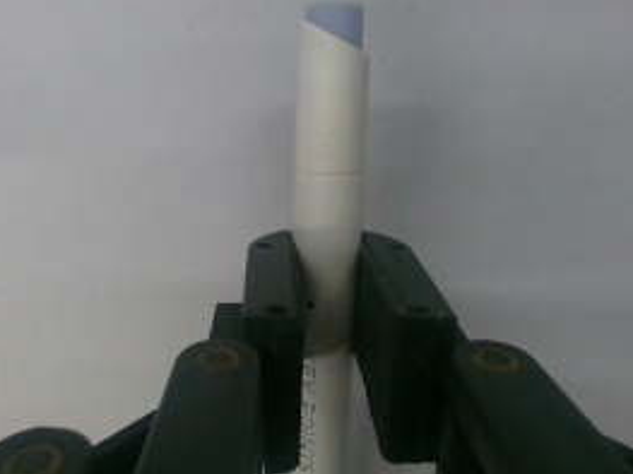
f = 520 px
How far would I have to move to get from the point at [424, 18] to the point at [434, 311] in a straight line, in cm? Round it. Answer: 7 cm
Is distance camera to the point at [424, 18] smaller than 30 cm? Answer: Yep
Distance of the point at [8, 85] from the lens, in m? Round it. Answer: 0.13 m
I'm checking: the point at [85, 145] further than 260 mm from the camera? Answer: Nope
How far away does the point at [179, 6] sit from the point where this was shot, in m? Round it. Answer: 0.12 m
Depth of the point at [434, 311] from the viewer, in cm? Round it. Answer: 7 cm
